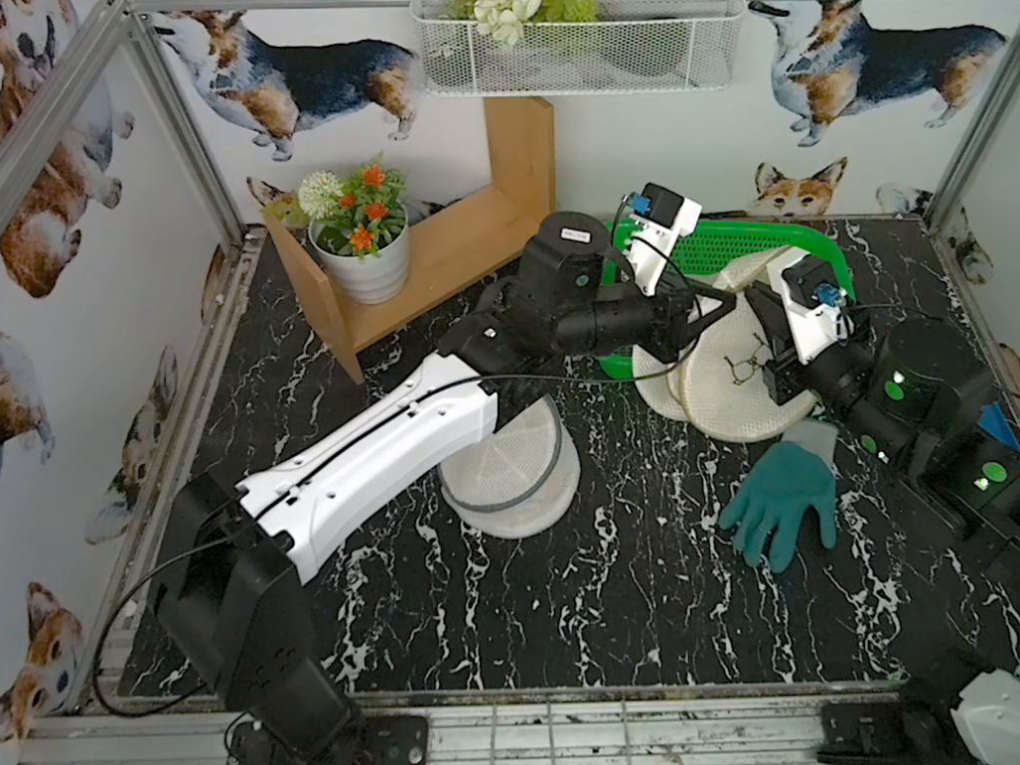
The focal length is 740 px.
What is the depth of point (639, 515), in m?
0.93
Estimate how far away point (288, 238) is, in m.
0.93
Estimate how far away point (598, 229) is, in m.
0.59
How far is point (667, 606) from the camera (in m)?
0.85
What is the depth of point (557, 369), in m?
0.59
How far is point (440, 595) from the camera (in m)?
0.86
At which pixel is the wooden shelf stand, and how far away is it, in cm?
(522, 160), 106.0 cm
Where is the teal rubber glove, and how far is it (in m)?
(794, 476), 0.952 m
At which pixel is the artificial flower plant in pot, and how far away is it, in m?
(358, 223), 0.942 m
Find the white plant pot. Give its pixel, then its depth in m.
(378, 277), 0.991 m
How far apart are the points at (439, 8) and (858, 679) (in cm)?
92.3
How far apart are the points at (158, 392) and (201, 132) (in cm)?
38.9
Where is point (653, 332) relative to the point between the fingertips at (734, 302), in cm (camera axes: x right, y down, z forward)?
-8.4, 2.5, -5.6
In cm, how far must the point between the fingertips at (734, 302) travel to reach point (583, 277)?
19.6
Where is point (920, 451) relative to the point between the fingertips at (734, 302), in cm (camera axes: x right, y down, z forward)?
9.1, 10.3, -17.5
